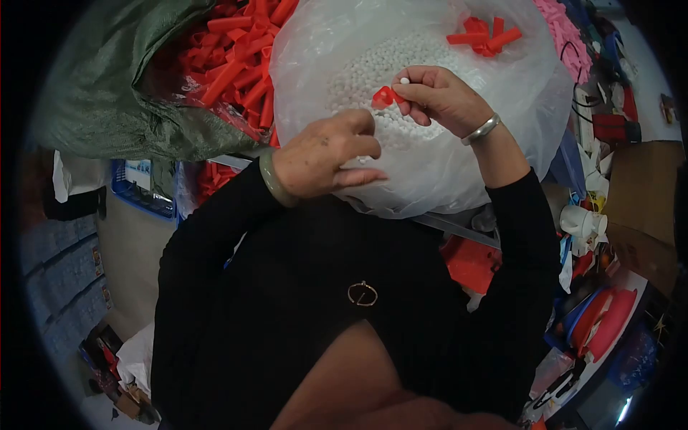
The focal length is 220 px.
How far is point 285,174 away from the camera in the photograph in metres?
0.208

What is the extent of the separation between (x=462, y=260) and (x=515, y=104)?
557mm

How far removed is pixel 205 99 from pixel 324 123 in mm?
228

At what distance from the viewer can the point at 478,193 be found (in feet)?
1.002

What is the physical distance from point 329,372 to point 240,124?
35.9 centimetres

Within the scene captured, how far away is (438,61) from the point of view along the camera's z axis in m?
0.326

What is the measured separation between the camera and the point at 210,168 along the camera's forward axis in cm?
79.1

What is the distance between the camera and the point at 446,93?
7.53 inches

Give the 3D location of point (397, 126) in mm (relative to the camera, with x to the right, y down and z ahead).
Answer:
(76, -159, 369)

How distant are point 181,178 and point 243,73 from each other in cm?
65.8

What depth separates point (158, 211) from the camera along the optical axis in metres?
0.754

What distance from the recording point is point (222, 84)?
252 millimetres

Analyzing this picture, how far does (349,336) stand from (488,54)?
527mm

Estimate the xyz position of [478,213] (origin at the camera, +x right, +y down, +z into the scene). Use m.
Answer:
(0.274, -0.003, 0.435)

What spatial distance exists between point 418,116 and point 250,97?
0.897ft

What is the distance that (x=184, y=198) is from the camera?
2.313 ft

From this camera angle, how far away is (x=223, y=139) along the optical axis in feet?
0.976

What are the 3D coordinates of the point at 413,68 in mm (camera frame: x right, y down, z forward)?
(69, -173, 213)
